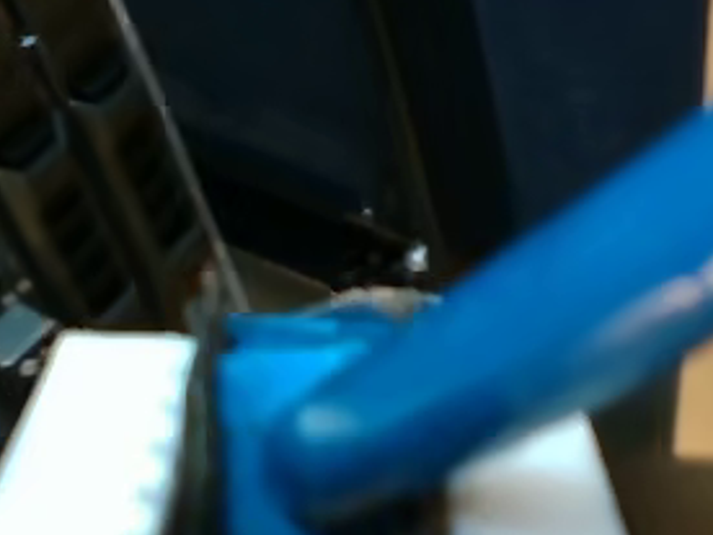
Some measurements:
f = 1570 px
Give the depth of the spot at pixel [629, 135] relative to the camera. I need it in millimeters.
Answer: 551 millimeters
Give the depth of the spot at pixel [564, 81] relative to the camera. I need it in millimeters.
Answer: 556 millimeters
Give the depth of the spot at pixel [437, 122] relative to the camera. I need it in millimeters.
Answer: 563 millimeters
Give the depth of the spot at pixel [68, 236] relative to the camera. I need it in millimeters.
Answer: 419 millimeters
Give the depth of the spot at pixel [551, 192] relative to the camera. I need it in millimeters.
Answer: 601 millimeters
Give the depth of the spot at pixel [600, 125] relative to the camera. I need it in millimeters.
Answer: 557 millimeters
